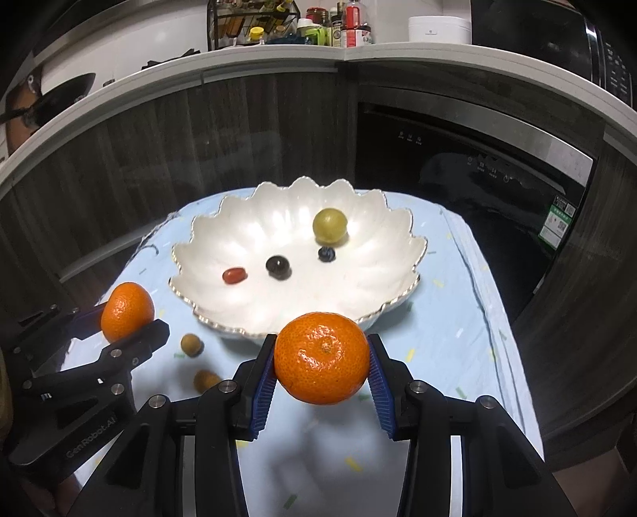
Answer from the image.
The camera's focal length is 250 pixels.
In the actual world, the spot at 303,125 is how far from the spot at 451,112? 390 mm.
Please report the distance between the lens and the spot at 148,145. 402 mm.
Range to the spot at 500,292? 411 mm.
